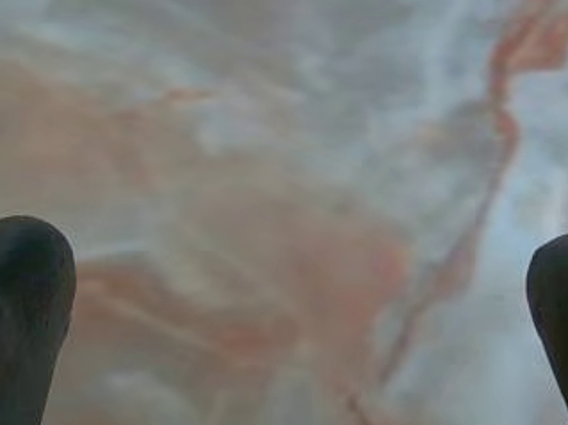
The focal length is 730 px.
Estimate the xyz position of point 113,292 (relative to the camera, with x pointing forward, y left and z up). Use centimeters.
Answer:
(22.5, 5.4, -2.5)

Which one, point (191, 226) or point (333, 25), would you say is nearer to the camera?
point (191, 226)

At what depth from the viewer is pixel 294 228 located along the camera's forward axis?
241mm

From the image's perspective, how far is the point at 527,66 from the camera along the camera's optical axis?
287 millimetres

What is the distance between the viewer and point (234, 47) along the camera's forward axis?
0.933ft

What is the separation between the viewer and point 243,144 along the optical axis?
0.259 meters

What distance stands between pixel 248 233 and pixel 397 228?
50 millimetres

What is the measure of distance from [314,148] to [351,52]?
5.1 centimetres

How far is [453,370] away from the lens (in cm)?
21.8

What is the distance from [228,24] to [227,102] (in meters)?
0.041

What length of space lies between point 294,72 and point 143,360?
0.418 ft

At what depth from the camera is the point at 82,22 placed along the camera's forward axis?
0.287 metres

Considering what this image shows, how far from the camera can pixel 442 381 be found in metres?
0.216

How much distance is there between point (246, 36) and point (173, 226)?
92 mm

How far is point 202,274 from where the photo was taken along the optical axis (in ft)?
0.755

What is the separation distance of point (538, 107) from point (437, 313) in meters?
0.099

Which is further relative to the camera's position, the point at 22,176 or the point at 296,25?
the point at 296,25

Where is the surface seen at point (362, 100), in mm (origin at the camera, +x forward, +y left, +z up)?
(273, -29, 43)

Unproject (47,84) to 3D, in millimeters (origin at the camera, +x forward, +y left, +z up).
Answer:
(269, 90, 49)

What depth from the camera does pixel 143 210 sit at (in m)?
0.242

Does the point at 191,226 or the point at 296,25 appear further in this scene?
the point at 296,25
